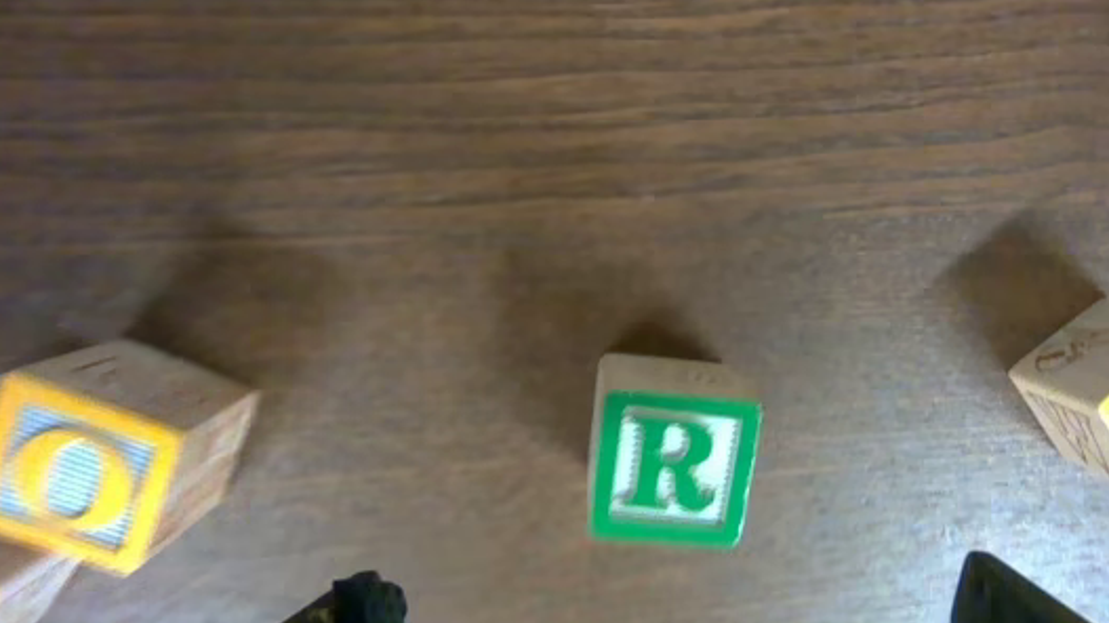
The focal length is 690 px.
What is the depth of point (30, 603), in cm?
14.4
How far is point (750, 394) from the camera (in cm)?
13.8
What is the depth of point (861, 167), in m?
0.156
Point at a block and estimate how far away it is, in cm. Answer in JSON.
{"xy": [118, 424], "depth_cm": 12.1}
